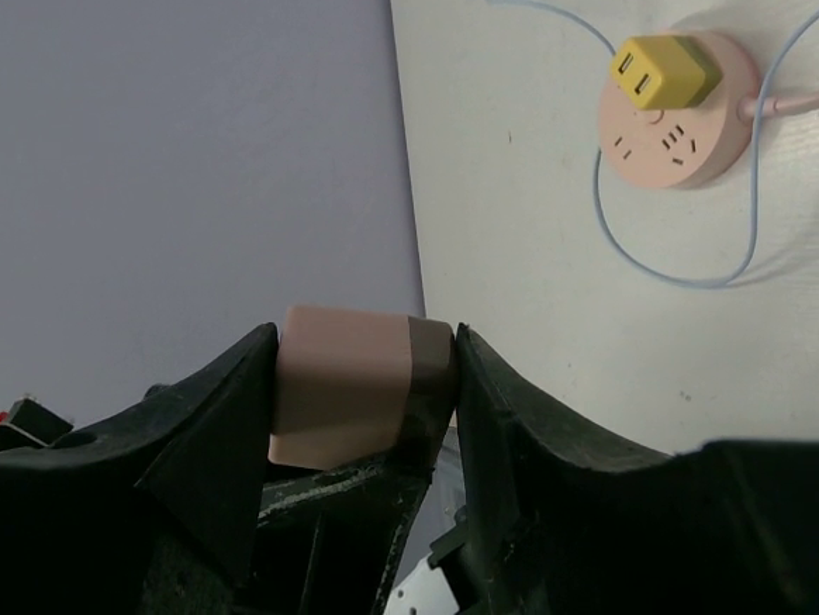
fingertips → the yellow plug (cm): 25
